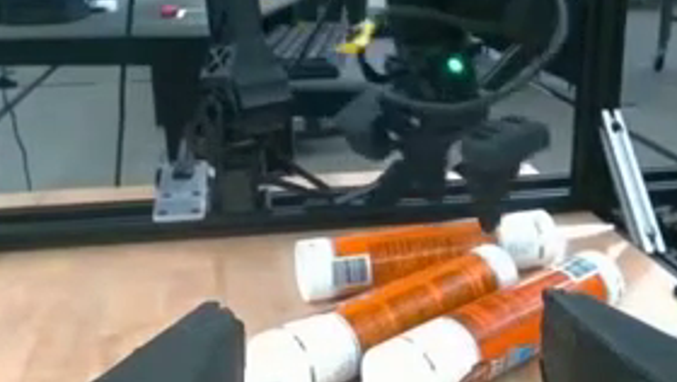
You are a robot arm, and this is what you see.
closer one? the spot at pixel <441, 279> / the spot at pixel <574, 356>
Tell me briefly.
The spot at pixel <574, 356> is closest.
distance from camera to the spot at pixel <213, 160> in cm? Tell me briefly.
About 76.3 cm from the camera.
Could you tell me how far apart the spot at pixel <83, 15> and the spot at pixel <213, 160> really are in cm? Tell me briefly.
About 68.1 cm, straight-line.
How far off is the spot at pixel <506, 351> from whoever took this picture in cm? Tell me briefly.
It's 50.2 cm away.
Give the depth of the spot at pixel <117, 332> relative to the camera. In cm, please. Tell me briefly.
About 58.4 cm.
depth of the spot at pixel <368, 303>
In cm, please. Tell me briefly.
52.6 cm, roughly.
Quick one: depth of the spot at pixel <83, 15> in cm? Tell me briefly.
It's roughly 130.7 cm from the lens.
